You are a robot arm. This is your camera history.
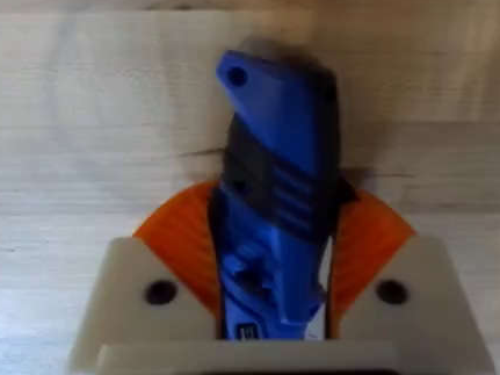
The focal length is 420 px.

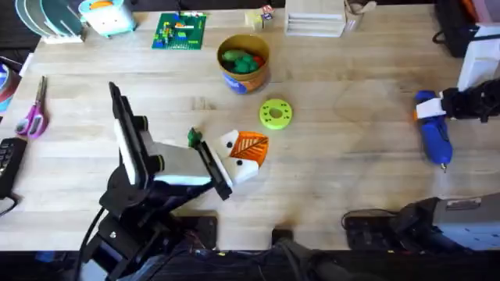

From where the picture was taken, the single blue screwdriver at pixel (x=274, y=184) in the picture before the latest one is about 174 millimeters away.
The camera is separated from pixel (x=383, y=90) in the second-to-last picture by 184 millimeters.
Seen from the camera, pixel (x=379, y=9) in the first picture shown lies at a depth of 170 millimeters.
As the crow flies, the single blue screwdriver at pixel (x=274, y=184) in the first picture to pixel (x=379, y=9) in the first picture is 82 millimeters.
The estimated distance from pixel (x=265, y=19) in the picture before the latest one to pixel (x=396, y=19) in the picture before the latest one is 53 millimeters.
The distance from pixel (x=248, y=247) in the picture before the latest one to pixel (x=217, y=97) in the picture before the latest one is 68 millimeters.
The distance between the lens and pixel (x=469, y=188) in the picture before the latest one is 203 millimeters.
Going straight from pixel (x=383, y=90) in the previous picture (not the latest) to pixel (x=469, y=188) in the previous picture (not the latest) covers 68 millimeters.
